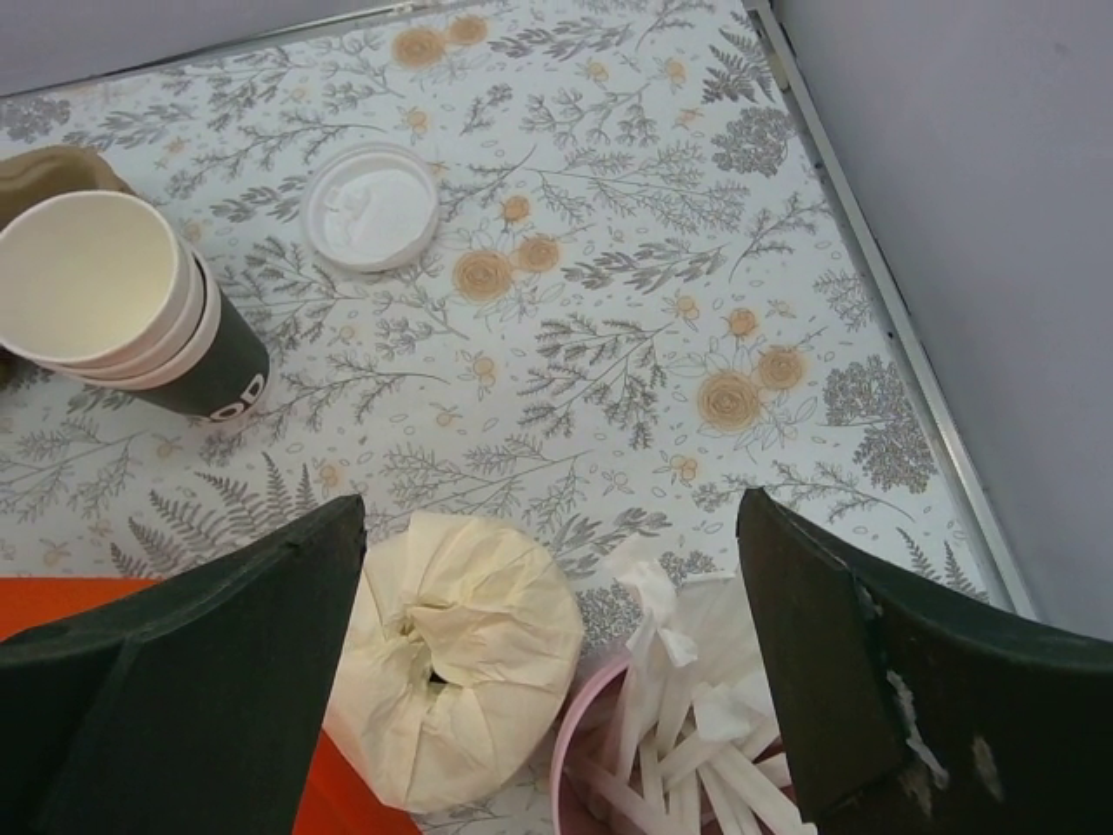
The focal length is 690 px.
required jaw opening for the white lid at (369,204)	3.7in
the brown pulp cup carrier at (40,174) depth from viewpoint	15.7in
